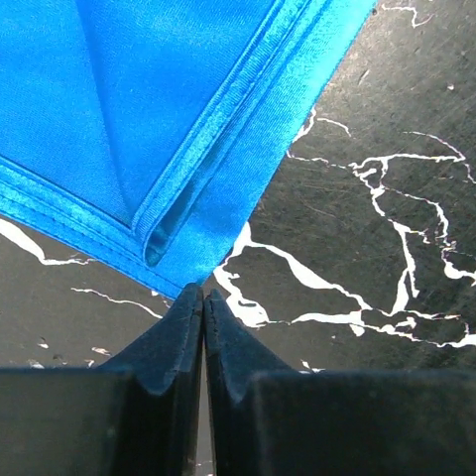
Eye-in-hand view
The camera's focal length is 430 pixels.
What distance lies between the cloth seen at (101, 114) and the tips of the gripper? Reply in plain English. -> Distance from the claw tips to the cloth seen at (101, 114) is estimated at 0.068 m.
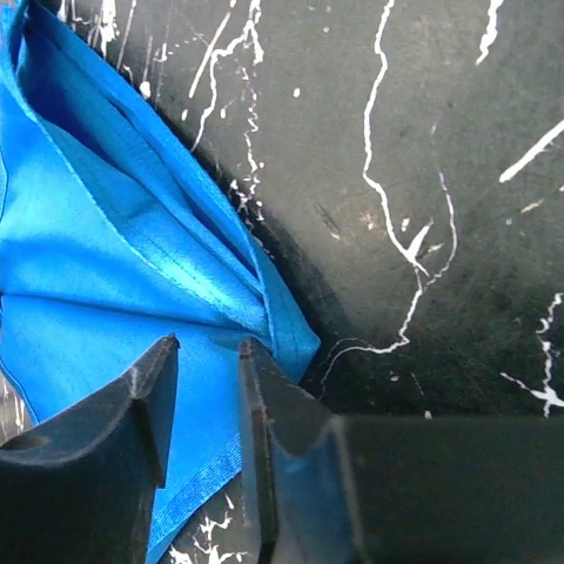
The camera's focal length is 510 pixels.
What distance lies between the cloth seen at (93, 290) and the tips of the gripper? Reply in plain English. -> Distance from the claw tips to the cloth seen at (93, 290) is estimated at 0.103 m.
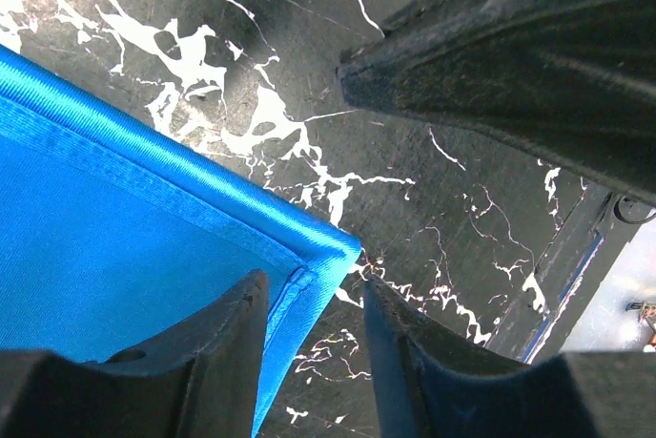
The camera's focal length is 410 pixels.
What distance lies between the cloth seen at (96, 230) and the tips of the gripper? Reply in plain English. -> Distance from the claw tips to the cloth seen at (96, 230) is estimated at 0.073 m.
